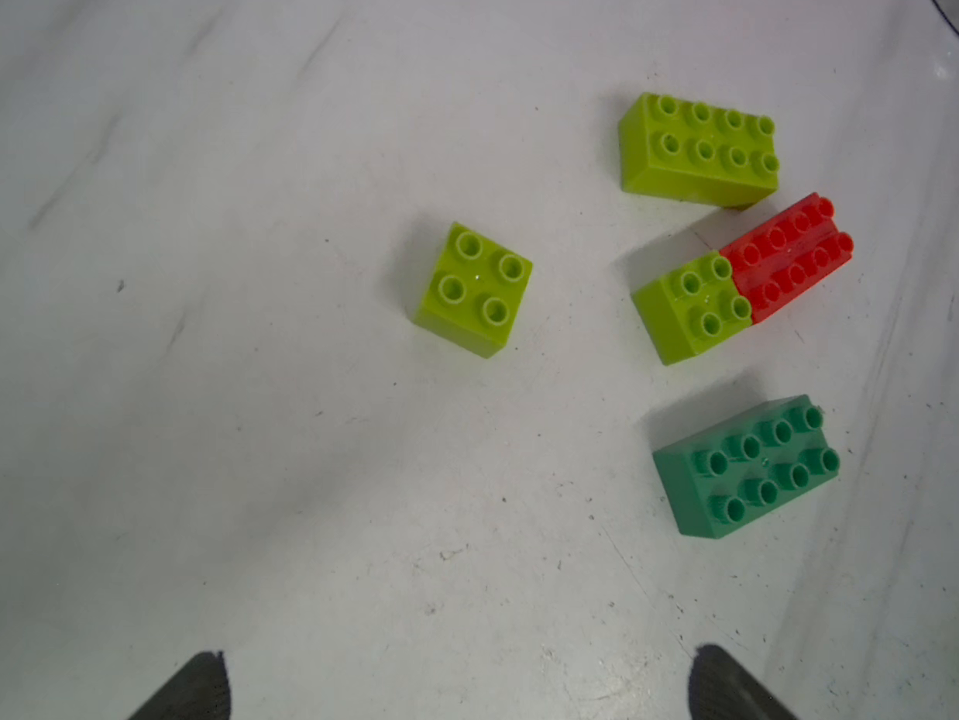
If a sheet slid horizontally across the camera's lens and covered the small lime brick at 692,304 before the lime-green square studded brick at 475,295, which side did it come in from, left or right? Right.
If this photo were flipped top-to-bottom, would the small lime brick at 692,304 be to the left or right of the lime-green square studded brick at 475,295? Right.
